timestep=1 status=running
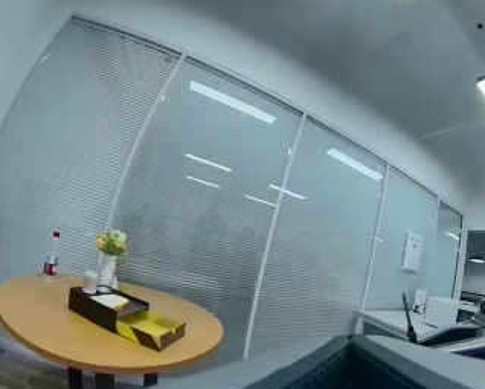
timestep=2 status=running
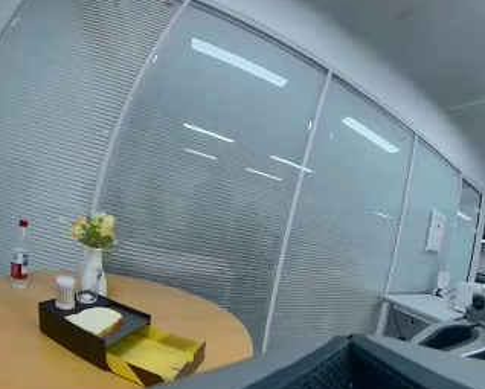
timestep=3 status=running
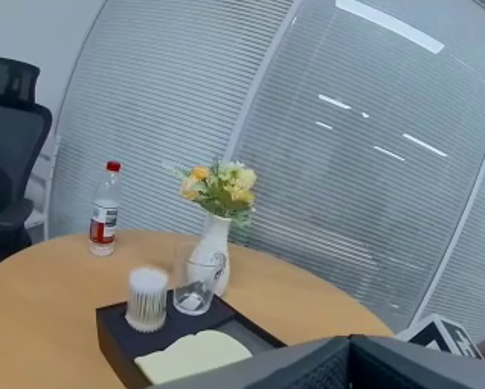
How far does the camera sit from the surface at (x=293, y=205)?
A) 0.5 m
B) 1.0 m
B
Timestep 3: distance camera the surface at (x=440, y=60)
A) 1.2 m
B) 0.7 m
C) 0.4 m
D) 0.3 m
B
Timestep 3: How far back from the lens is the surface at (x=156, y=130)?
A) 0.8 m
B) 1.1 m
B
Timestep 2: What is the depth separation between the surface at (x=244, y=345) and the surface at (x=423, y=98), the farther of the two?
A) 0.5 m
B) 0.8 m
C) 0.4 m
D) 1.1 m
D
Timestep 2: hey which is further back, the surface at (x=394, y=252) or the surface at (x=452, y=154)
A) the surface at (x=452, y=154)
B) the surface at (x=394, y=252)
A
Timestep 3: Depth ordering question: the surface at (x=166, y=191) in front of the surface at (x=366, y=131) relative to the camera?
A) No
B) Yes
A
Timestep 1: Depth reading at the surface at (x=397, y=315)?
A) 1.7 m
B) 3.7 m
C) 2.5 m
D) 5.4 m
A
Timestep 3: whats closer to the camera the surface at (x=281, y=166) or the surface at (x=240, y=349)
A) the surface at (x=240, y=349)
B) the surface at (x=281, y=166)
A
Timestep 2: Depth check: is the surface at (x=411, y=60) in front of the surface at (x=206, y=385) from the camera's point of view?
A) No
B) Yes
A
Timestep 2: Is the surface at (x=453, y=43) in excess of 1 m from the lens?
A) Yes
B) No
A
